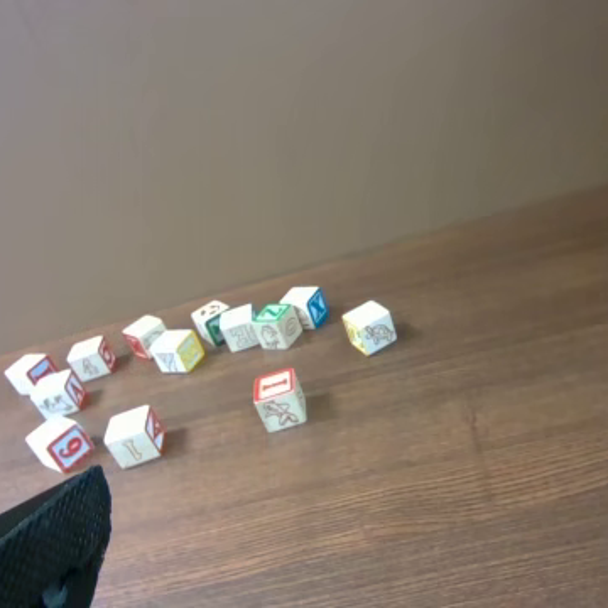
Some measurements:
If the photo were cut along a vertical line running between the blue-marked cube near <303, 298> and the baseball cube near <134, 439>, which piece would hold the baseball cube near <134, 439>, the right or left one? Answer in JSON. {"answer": "left"}
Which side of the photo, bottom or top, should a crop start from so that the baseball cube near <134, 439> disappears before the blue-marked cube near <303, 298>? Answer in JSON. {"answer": "bottom"}
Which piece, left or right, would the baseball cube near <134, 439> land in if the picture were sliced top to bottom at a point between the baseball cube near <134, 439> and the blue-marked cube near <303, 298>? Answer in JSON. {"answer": "left"}
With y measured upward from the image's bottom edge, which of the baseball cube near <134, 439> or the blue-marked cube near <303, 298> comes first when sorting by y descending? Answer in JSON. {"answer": "the blue-marked cube"}
